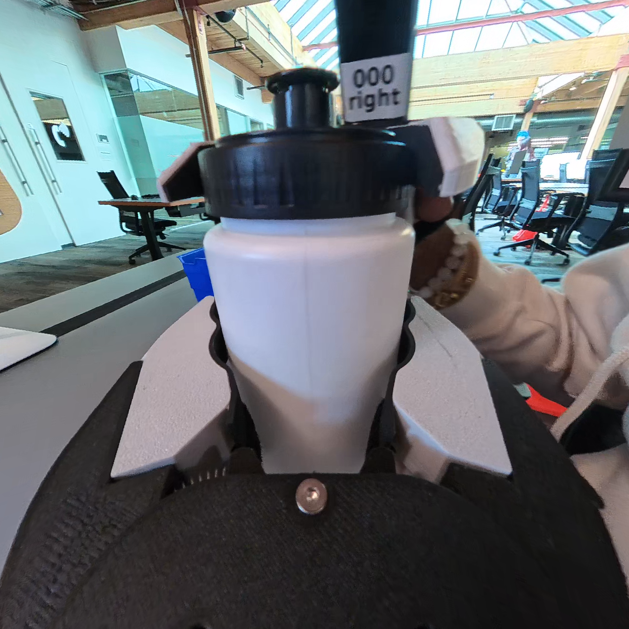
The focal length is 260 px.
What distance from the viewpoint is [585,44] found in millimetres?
4620

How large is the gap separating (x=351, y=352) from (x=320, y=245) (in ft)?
0.109

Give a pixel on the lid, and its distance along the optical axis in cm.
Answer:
(306,177), 5.9 cm

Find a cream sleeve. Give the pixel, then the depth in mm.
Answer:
[531,326], 234 mm

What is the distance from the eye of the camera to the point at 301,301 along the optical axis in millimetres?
69

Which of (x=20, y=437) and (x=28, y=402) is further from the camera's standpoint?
(x=28, y=402)

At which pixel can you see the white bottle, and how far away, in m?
[309,306], 0.070 m

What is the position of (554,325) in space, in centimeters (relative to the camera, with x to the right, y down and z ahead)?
(21.6, 1.0, 23.8)

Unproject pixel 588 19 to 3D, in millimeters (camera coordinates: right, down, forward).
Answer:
(4639, -4988, 4462)

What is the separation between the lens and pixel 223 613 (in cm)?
3.7

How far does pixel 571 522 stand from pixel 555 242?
4.269 m

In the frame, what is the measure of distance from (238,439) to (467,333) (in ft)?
0.760

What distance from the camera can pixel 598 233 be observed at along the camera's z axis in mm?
2080

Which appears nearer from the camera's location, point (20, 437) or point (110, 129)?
point (20, 437)

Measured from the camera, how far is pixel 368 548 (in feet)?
0.141

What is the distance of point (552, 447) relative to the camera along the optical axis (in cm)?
6.1

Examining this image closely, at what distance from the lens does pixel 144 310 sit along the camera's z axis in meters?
0.463

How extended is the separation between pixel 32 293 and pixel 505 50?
322.56 inches

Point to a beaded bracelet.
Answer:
(446, 269)

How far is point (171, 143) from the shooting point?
4.935m

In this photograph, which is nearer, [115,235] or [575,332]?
[575,332]
